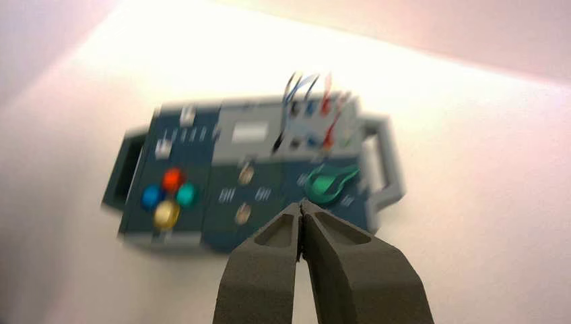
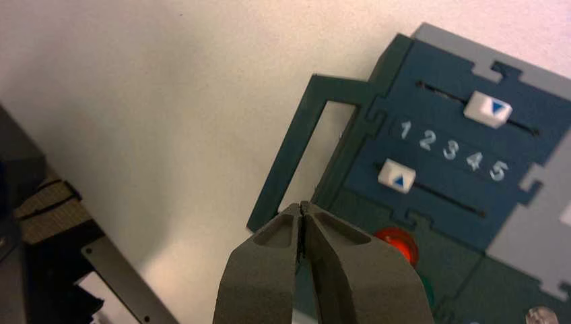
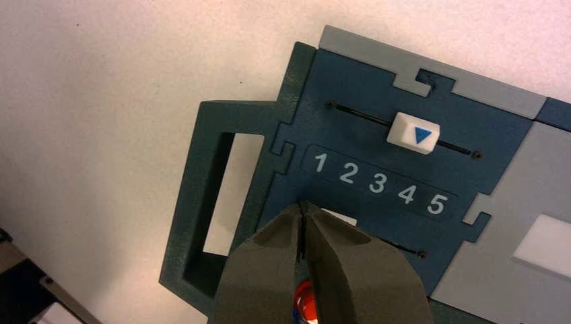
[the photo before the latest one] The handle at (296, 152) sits 192 mm from the camera.
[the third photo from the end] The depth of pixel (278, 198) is 360 mm.
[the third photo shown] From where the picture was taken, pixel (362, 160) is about 139 mm away.
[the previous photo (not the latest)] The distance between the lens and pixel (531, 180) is 170 mm.
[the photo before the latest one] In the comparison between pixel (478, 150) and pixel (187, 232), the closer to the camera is pixel (478, 150).
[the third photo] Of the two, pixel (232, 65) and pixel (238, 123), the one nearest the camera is pixel (238, 123).
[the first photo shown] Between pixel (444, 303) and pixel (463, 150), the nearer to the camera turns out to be pixel (444, 303).
